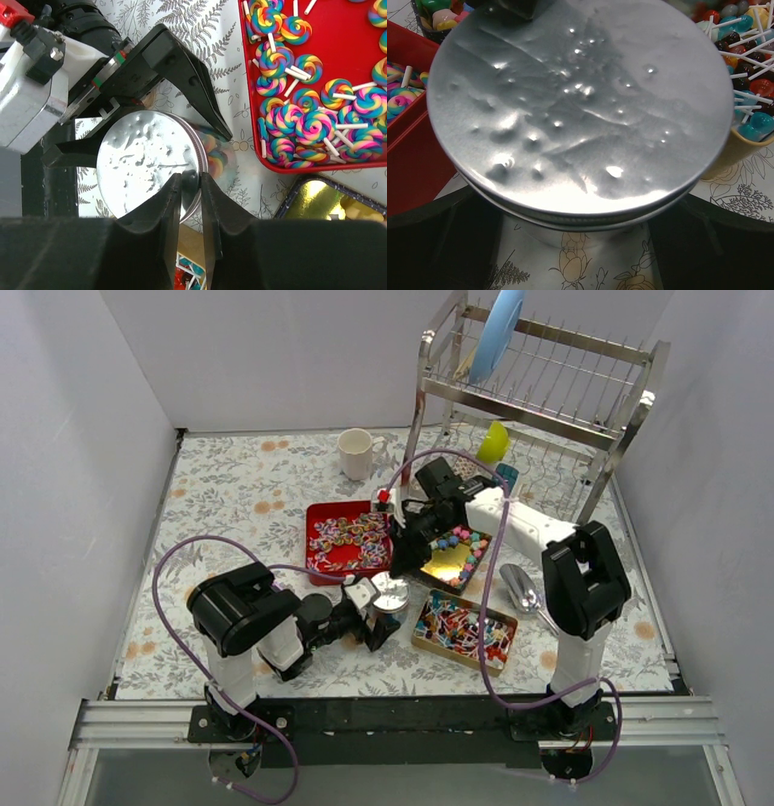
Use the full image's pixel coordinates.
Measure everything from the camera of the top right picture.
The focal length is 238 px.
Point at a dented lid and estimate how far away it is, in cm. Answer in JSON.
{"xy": [580, 103], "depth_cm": 6.1}
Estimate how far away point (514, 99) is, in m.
0.061
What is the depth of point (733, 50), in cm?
19.2
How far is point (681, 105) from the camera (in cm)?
6.0
